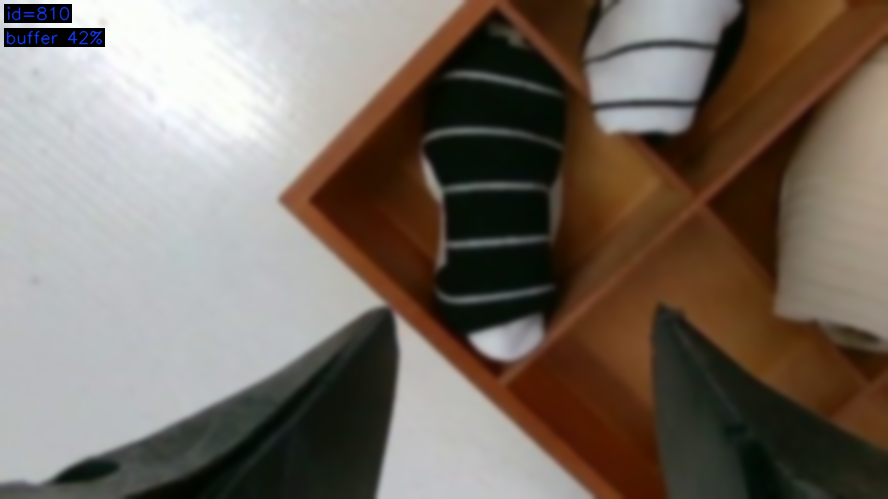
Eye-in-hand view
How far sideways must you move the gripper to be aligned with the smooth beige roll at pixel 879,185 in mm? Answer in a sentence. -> In the left-right direction, the smooth beige roll at pixel 879,185 is displaced from the claw by 99 millimeters right.
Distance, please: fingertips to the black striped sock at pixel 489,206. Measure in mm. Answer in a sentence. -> The gap between the jaw tips and the black striped sock at pixel 489,206 is about 87 millimeters.
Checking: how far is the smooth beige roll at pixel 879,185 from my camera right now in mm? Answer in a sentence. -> From the lens, the smooth beige roll at pixel 879,185 is about 221 millimeters away.
